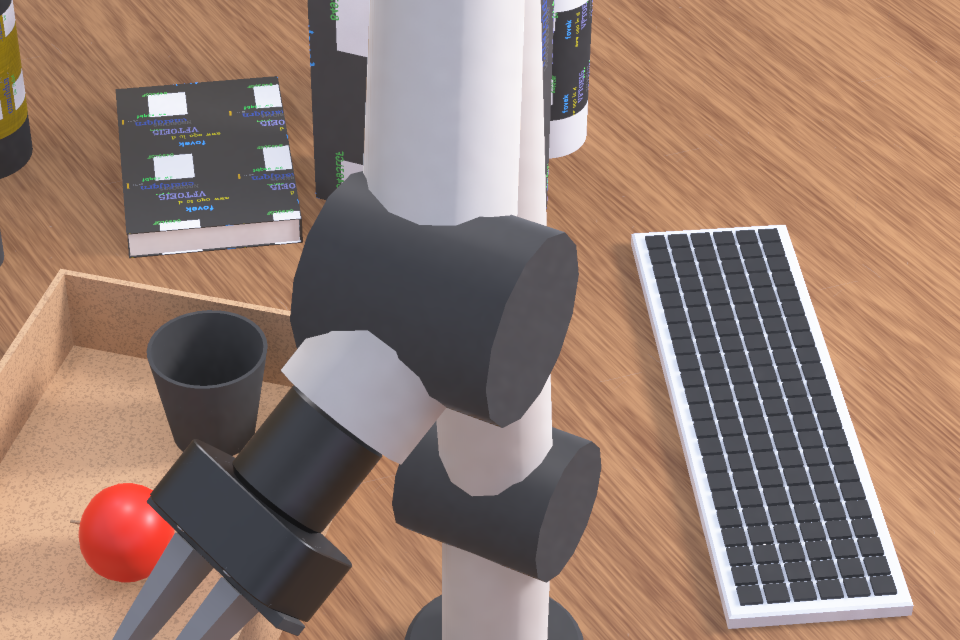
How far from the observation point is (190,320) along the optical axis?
177.1cm

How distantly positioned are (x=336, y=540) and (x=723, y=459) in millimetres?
292

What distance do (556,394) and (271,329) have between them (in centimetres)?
22.5

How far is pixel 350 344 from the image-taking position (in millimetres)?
1059

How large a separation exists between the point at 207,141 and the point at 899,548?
0.71 meters

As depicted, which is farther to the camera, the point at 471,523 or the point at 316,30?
the point at 316,30

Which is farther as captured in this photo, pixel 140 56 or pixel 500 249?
pixel 140 56

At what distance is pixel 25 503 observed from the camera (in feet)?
5.68

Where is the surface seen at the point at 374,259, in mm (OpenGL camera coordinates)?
(-47, 27, -1052)

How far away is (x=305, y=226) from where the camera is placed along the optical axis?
6.538ft

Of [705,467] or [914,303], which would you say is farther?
[914,303]

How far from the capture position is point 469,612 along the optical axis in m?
1.52

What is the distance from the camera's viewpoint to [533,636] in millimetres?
1547

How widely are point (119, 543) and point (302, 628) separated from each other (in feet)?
1.89

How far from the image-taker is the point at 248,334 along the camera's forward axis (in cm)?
176.8

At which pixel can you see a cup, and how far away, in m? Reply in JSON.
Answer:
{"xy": [207, 362], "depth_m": 1.793}

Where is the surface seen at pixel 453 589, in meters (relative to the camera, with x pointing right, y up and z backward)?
(-0.017, -0.173, -1.522)

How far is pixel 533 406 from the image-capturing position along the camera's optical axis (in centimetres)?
140.5
